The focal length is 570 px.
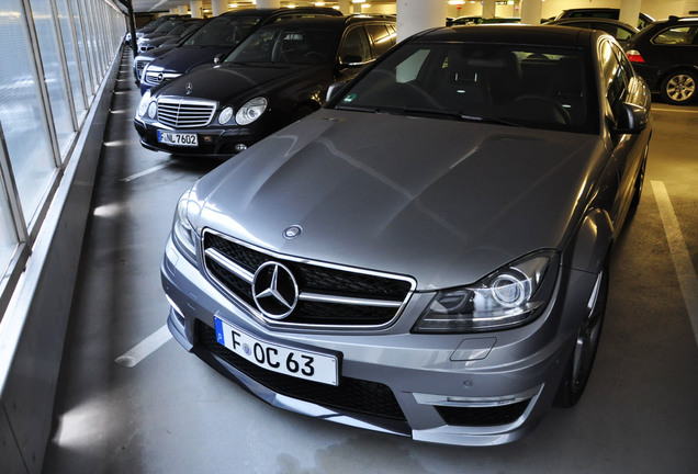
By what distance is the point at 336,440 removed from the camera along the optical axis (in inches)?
77.0

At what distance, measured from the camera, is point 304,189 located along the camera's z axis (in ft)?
6.62

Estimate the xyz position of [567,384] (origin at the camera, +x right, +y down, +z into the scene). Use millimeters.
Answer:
(720, 485, 1881)

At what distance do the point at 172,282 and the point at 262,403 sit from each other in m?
0.55

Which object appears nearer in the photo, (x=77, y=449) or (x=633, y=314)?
(x=77, y=449)

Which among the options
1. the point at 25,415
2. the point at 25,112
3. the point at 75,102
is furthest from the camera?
the point at 75,102

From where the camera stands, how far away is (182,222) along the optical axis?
6.88ft

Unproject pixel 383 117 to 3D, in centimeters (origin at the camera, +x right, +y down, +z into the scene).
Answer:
(16, -56, 270)

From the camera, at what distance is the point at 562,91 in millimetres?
2584

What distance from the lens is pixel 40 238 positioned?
2.58 meters

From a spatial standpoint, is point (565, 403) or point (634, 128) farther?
point (634, 128)

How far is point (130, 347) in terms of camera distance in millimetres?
2480

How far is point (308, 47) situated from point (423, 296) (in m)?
4.35

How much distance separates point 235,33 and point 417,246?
22.7ft

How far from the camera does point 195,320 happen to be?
1.96 m

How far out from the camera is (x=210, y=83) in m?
4.83

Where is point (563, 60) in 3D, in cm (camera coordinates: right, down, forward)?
(102, -84, 271)

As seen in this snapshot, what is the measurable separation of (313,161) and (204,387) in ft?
3.19

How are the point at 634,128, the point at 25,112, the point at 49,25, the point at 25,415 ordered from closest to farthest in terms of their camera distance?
the point at 25,415
the point at 634,128
the point at 25,112
the point at 49,25

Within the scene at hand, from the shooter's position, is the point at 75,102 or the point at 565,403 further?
the point at 75,102

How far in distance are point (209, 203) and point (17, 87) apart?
5.50 ft

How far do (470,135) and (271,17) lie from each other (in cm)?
581

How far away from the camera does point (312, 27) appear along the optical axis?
18.2 feet
